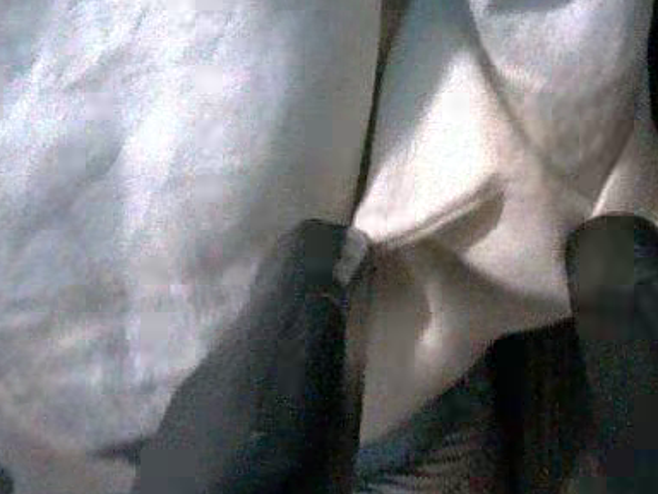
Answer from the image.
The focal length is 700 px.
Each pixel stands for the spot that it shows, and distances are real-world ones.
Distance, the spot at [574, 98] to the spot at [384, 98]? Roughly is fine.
3 centimeters
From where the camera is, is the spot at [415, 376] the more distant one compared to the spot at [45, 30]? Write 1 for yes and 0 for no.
1
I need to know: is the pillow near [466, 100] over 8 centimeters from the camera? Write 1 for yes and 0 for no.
1
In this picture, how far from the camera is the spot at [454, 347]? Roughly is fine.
12 centimeters
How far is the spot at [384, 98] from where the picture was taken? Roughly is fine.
11 centimeters
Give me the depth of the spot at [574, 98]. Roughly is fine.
10 centimeters
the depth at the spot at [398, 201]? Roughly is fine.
10 centimeters
